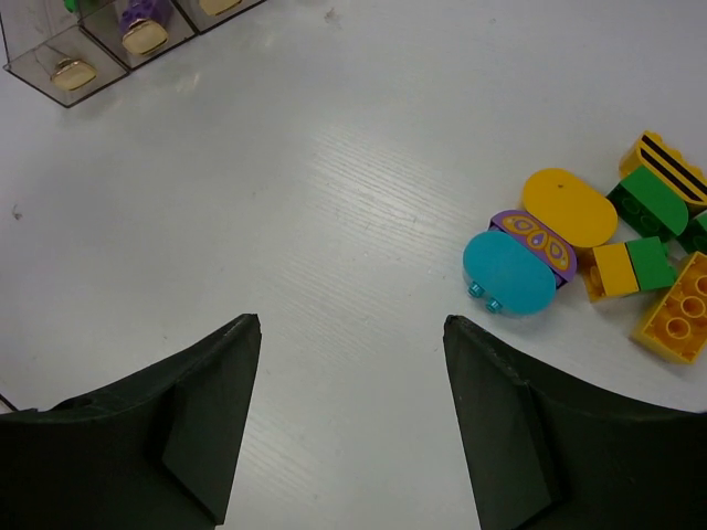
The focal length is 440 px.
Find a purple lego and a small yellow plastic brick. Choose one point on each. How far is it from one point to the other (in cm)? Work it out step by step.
Purple lego: pixel (556, 253), depth: about 27.2 cm
Small yellow plastic brick: pixel (604, 265), depth: about 26.5 cm
Gap in the image plane: about 2.8 cm
Depth gap = 27.2 - 26.5 = 0.7 cm
Distance = sqrt(gap in the image plane^2 + depth gap^2) = sqrt(2.8^2 + 0.7^2) = 2.9 cm
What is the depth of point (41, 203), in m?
0.417
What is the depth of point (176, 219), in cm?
37.8
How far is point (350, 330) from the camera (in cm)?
32.2
